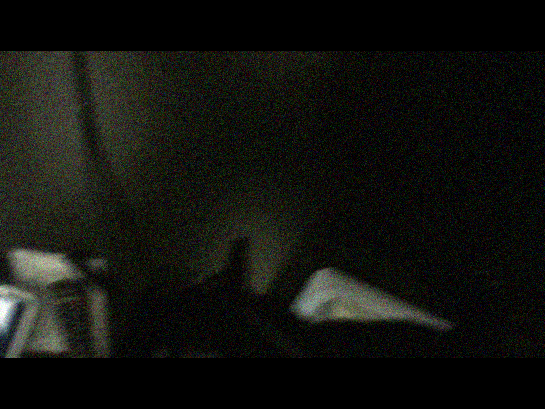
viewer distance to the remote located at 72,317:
48 cm.
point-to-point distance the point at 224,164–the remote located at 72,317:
34 cm.
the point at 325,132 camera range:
40 cm.
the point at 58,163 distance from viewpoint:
42 cm.
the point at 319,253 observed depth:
46 cm.
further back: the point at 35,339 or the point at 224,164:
The point at 35,339.
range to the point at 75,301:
48 cm.
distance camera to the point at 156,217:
45 cm.
